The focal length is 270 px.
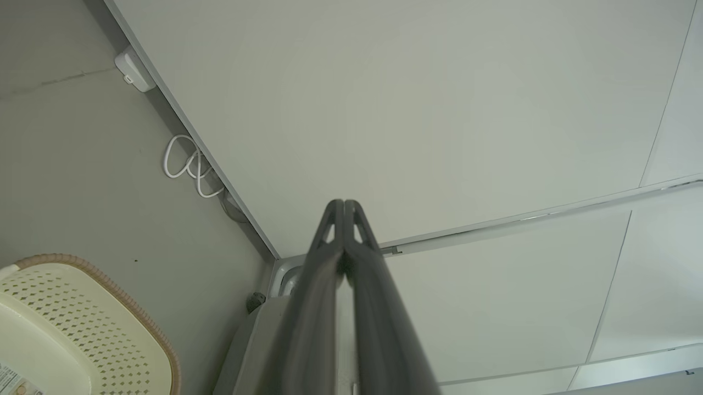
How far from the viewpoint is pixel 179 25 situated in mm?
562

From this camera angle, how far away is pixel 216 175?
84.8cm

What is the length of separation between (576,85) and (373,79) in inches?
19.05

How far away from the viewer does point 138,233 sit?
0.560 metres

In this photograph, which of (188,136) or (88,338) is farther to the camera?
(188,136)

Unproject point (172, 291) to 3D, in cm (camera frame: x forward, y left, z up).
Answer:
(60.5, 41.2, -23.6)

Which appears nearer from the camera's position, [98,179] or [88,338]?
[88,338]

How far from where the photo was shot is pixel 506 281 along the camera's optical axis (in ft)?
3.309

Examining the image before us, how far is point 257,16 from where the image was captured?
55.3 centimetres

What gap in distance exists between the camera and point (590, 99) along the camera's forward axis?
2.068ft

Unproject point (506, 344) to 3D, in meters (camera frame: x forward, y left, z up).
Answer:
(1.275, -0.755, -0.757)

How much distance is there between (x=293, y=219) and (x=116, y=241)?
1.477 ft

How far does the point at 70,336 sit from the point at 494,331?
1.436 metres

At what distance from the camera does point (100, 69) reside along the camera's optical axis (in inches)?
21.93

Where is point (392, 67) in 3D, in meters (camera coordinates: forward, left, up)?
(0.607, -0.093, 0.278)

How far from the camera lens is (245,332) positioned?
677 mm

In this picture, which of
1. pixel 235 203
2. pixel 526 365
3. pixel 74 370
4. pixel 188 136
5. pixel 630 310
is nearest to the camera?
pixel 74 370

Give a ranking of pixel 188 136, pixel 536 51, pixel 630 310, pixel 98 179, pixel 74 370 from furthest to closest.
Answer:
pixel 630 310
pixel 188 136
pixel 536 51
pixel 98 179
pixel 74 370

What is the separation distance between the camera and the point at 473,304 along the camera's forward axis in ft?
3.597

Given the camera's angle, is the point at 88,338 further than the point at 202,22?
No

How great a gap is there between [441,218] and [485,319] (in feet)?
2.092

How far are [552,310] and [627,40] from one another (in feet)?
3.397

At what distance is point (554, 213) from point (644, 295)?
72.6 cm
